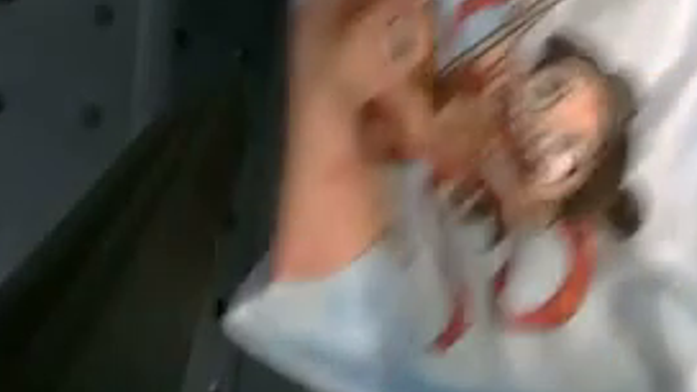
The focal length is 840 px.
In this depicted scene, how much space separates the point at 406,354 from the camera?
115 millimetres

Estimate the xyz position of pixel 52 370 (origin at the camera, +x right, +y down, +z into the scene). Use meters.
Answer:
(-0.025, 0.015, 0.082)

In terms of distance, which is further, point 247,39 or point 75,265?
point 247,39

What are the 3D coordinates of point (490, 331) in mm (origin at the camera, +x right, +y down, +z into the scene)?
(18, 17, 109)

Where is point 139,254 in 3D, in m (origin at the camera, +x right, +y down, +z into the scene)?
(-0.021, 0.006, 0.096)

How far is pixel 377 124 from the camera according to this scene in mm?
113

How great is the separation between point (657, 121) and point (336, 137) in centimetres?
4.3

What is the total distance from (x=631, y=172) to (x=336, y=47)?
4.3cm

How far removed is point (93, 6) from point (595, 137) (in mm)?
155

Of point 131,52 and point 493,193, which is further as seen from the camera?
point 131,52

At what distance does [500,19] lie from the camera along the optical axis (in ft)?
0.34

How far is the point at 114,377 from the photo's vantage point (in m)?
0.09

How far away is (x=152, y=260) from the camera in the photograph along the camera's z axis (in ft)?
0.32

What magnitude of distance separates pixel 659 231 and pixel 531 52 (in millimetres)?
28

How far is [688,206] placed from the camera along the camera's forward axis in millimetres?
101

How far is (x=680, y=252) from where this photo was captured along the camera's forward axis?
0.333ft

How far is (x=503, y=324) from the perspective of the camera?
4.24 inches

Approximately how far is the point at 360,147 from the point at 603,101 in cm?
3.3

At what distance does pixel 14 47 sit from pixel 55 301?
0.13 metres

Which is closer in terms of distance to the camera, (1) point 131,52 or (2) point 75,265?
(2) point 75,265

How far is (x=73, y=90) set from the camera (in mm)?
218
